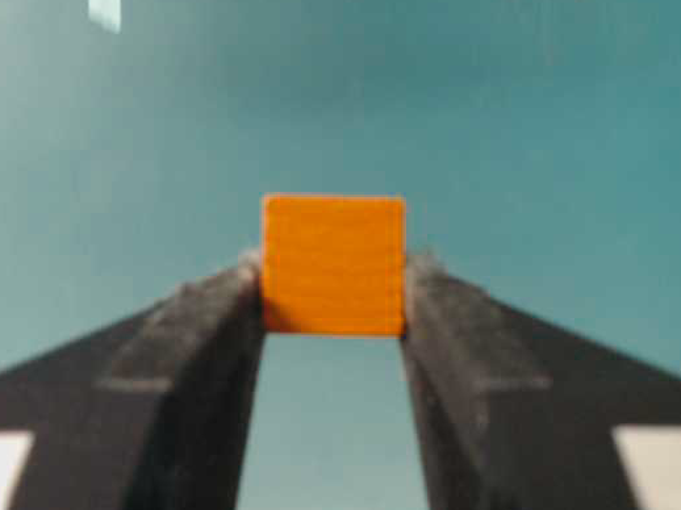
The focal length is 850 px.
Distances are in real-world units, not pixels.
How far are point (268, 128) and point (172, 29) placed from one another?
0.162 feet

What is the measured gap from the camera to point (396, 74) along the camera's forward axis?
1.016 ft

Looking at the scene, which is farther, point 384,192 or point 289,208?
point 384,192

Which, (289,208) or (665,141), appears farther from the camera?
(665,141)

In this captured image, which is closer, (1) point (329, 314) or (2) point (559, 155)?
(1) point (329, 314)

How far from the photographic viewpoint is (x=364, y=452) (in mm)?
303

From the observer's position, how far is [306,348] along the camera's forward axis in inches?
11.95

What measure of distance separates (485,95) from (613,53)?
5.0 centimetres

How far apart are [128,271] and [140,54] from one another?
7.8cm

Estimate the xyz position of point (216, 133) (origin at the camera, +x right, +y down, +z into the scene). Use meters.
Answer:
(-0.044, -0.044, 0.305)

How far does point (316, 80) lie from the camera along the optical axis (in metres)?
0.308

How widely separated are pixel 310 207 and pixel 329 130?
16.3cm

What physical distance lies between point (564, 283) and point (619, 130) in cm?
6.0

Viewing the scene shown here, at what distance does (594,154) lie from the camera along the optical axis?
1.025ft

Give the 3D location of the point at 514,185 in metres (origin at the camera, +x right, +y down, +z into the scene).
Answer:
(0.063, -0.025, 0.310)

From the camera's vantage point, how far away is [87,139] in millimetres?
303

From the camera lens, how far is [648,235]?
1.023 ft

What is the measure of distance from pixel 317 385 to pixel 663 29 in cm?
18.3

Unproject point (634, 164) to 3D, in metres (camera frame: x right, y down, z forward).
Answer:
(0.108, -0.033, 0.313)

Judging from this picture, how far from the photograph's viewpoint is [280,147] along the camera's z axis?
30.6 centimetres

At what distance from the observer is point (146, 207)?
30.3 cm
